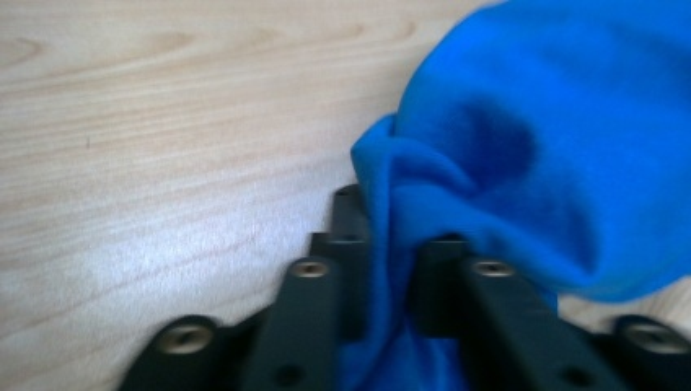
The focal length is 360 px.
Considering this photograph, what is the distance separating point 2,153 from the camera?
10.4cm

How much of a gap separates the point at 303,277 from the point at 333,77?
0.111 m

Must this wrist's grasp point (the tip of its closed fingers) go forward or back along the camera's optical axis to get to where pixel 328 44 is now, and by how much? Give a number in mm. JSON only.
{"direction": "forward", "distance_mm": 54}

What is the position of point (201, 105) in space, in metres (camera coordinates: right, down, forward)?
(-0.054, -0.034, 0.131)

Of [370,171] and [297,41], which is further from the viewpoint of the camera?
[297,41]

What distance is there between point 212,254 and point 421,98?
0.279 ft

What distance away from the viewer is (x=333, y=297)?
6.4 cm

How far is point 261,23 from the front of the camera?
163 mm

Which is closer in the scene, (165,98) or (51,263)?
(51,263)

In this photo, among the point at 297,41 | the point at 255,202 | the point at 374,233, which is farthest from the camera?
the point at 297,41

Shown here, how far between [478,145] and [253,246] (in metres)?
0.078

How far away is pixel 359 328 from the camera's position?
0.078 metres

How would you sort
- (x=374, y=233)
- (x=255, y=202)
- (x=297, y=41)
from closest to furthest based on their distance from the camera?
(x=374, y=233) < (x=255, y=202) < (x=297, y=41)

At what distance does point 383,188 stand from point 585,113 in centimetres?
6.6

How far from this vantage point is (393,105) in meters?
0.159

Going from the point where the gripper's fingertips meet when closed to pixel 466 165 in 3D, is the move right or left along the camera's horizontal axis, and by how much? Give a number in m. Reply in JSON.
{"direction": "right", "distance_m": 0.030}

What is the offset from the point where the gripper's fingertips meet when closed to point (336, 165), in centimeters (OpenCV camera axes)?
(-1.3, -1.9, 2.0)

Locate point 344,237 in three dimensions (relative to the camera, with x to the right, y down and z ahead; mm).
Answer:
(0, 9, 81)

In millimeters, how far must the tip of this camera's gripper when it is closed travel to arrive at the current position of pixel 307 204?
25

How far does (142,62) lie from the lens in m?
0.134

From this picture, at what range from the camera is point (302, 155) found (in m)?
0.132

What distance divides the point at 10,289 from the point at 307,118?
10.3cm

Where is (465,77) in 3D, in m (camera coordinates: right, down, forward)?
(0.040, -0.040, 0.119)

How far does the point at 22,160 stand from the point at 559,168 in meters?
0.155

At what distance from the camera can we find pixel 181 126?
0.124 metres

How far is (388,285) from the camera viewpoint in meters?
0.087

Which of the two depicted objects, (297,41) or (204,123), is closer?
(204,123)
